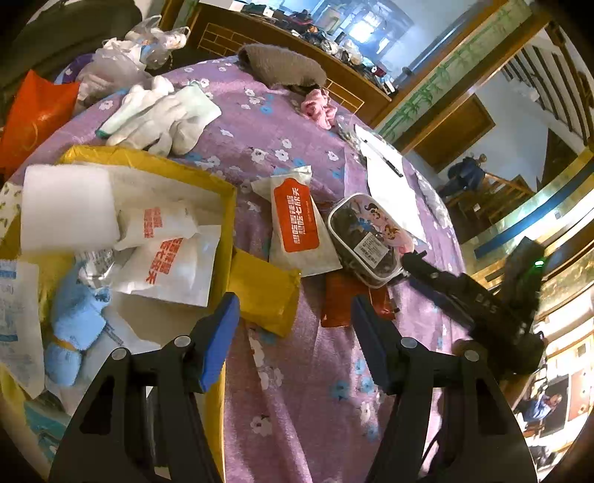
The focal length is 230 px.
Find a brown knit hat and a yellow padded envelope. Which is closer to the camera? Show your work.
Brown knit hat: pixel (282, 67), depth ≈ 41.1 cm
Yellow padded envelope: pixel (264, 290), depth ≈ 18.0 cm
Comparison: 18.0 < 41.1
Answer: yellow padded envelope
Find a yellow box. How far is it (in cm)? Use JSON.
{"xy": [227, 223], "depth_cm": 17.8}
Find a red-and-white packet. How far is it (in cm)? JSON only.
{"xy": [297, 219], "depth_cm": 23.3}
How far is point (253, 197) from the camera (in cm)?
24.8
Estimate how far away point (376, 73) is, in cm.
90.1
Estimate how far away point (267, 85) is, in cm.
41.7
